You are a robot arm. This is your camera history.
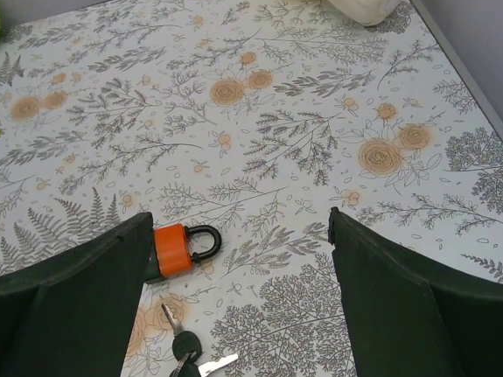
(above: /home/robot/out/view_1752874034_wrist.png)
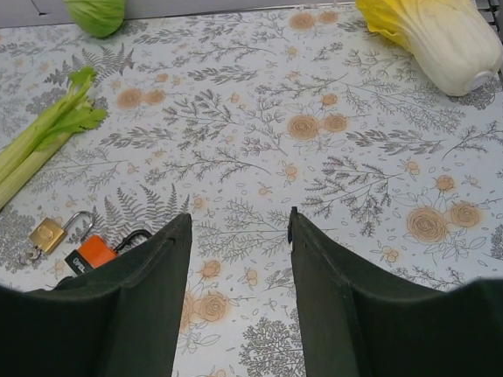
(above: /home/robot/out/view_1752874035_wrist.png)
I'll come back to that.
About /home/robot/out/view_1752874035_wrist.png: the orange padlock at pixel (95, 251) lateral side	Left.
